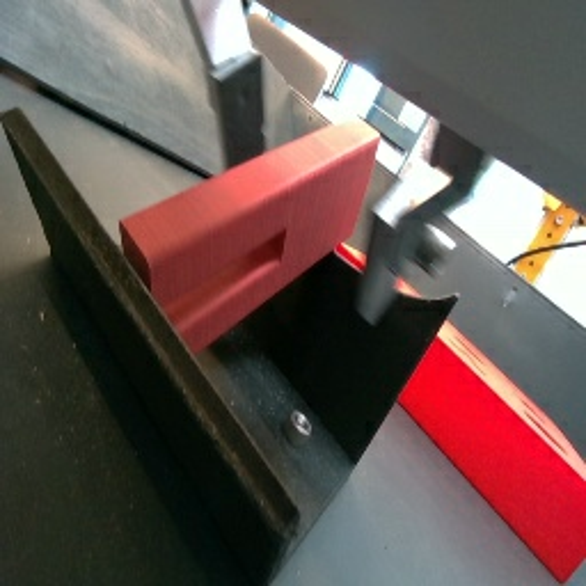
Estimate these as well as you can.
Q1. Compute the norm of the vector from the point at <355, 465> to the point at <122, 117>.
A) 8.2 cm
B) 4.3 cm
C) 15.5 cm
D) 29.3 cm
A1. D

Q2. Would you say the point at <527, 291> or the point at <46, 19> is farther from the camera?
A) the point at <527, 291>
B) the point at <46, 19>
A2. A

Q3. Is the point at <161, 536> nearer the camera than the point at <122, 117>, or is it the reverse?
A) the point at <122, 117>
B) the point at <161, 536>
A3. B

